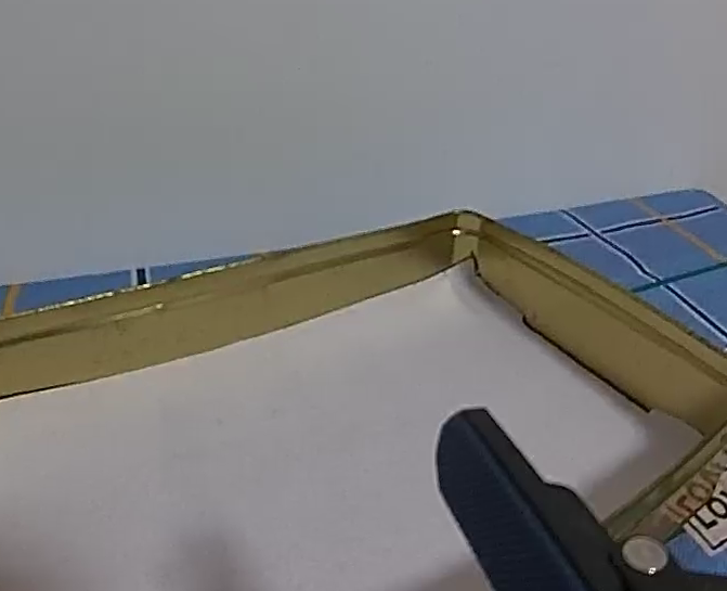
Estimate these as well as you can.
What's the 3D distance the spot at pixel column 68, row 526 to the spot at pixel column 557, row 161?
Close to 41 cm.

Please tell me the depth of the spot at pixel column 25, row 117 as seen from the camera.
It's about 32 cm away.

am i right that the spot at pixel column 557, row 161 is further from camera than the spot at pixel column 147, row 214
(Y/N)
Y

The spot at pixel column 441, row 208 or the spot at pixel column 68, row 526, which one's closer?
Pretty sure it's the spot at pixel column 68, row 526.

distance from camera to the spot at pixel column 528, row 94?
About 44 cm.

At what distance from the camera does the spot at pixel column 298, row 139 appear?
The camera is 39 cm from the spot at pixel column 298, row 139.

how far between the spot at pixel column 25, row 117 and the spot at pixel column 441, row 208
It's about 27 cm.

